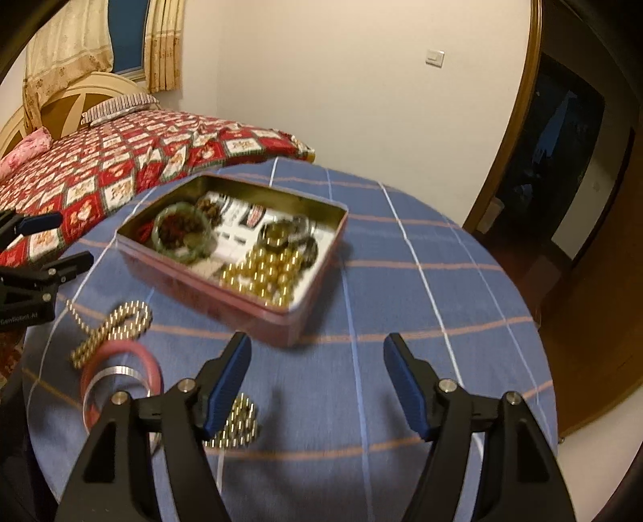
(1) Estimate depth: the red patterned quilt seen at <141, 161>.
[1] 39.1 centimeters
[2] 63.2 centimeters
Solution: 1
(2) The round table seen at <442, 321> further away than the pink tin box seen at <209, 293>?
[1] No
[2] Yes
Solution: 2
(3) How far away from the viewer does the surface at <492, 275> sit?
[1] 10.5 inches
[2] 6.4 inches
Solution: 1
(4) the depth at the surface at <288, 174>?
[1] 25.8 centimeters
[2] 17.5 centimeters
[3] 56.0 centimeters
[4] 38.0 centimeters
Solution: 4
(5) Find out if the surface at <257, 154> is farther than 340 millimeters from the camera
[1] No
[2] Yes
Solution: 2
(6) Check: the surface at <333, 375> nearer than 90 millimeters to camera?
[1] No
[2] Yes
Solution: 1
